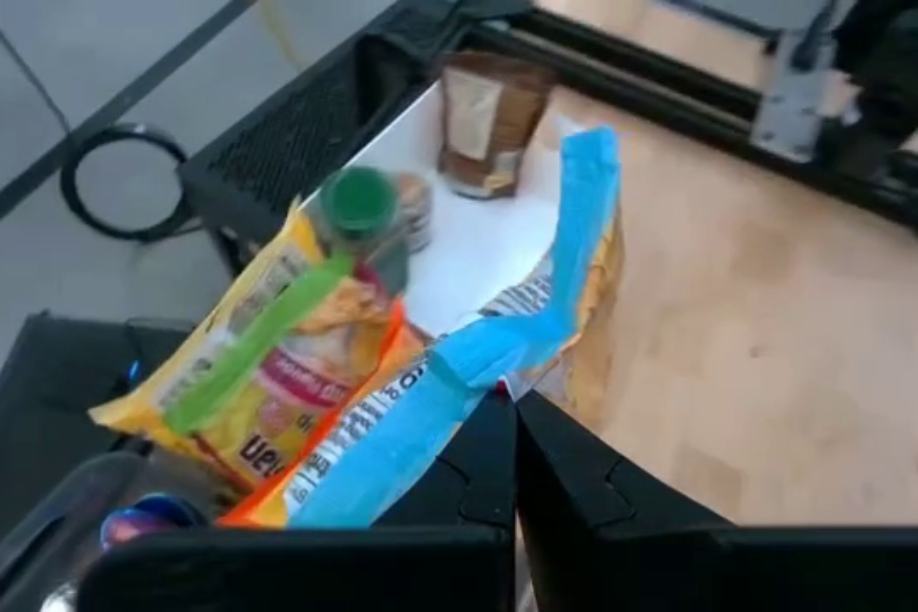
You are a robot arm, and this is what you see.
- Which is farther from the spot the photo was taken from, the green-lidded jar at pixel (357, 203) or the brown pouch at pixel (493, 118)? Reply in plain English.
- Of the green-lidded jar at pixel (357, 203) and the brown pouch at pixel (493, 118), the more distant from the viewpoint is the brown pouch.
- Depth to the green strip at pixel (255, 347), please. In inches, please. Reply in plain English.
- Relative to the camera, the green strip at pixel (255, 347) sits at a depth of 9.6 inches.
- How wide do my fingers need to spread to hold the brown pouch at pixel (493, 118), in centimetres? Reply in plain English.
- To grasp the brown pouch at pixel (493, 118), the gripper must open about 6.6 centimetres.
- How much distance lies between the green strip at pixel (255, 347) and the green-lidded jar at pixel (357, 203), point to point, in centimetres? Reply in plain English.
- The estimated distance from the green-lidded jar at pixel (357, 203) to the green strip at pixel (255, 347) is 10.3 centimetres.
